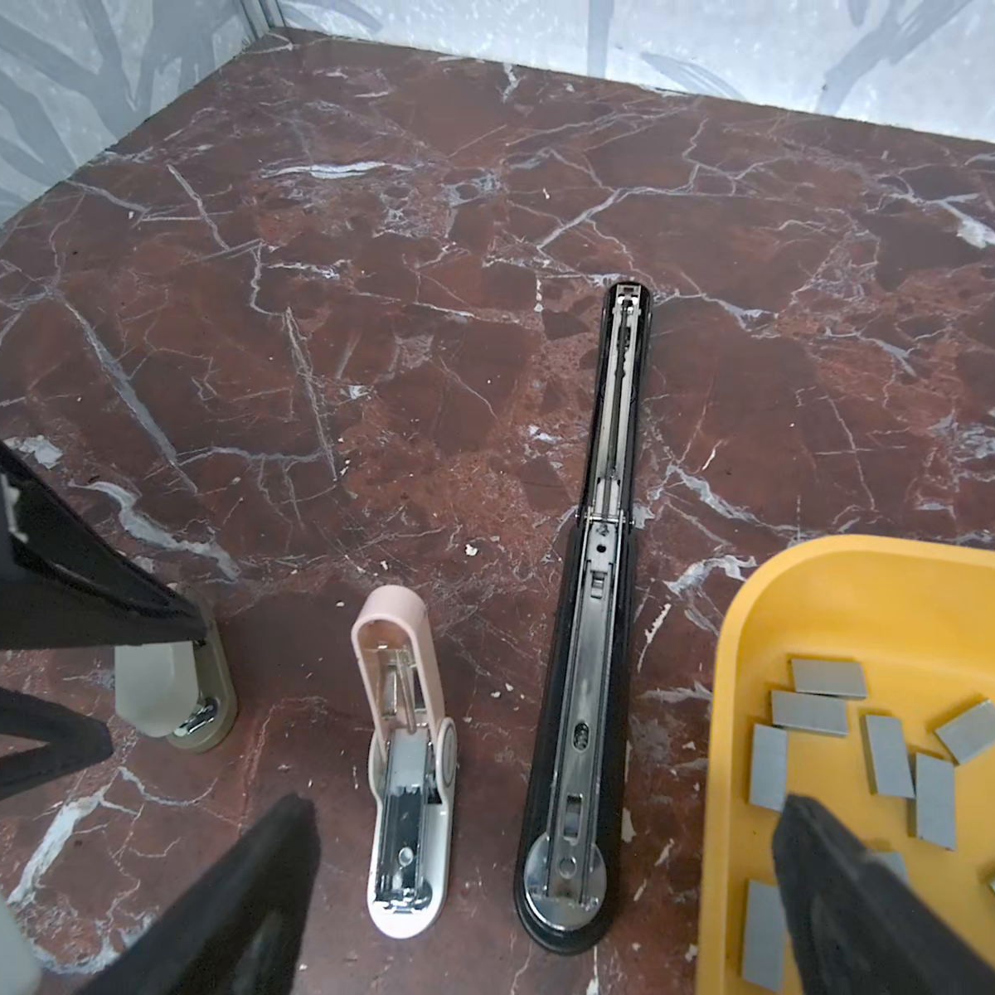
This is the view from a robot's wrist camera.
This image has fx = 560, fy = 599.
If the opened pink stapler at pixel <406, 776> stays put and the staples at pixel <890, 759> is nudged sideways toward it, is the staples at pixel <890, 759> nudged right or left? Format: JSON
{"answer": "left"}

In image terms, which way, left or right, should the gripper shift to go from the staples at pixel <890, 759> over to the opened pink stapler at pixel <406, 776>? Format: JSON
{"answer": "left"}

